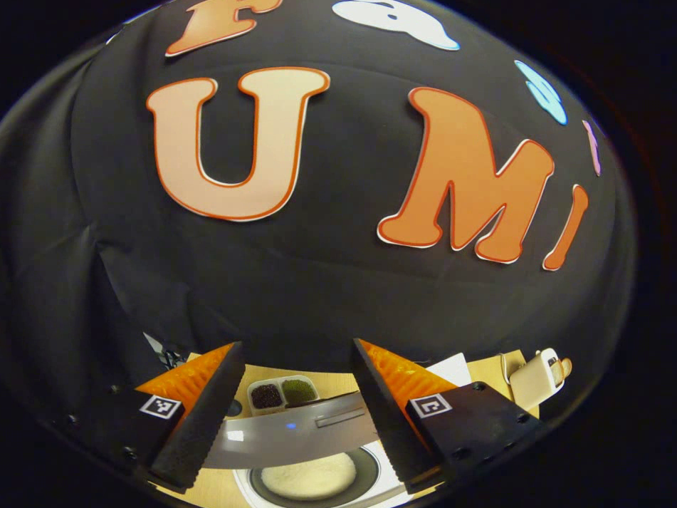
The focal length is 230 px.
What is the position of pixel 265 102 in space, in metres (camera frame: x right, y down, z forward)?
(-0.090, -0.245, 0.243)

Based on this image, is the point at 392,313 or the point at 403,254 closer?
the point at 403,254

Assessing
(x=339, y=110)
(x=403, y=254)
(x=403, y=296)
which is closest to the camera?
(x=339, y=110)

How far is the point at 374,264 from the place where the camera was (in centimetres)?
39.7

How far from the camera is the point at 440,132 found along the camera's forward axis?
0.27m

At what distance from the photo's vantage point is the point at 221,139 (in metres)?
0.27

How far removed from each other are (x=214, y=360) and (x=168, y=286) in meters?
0.54

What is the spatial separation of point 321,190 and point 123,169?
433mm

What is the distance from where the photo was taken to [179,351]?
0.65 meters

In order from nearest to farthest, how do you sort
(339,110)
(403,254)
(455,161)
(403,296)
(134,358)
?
(339,110) → (455,161) → (403,254) → (403,296) → (134,358)

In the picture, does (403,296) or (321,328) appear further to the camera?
(321,328)

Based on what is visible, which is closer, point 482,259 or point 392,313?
point 482,259

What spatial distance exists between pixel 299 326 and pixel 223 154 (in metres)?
0.43

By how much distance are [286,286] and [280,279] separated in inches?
0.80

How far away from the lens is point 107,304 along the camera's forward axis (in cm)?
39.3

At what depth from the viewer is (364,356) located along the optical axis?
12.7 centimetres

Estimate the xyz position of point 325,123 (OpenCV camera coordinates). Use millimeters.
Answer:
(-9, -204, 268)

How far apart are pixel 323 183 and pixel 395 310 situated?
0.32 metres

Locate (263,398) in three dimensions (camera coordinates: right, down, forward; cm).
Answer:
(-15.0, 37.0, 39.5)

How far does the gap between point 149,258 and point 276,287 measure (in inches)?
13.87

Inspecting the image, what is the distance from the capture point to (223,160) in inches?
11.54

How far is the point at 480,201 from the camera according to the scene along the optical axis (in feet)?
1.08

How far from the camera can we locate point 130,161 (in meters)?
0.28
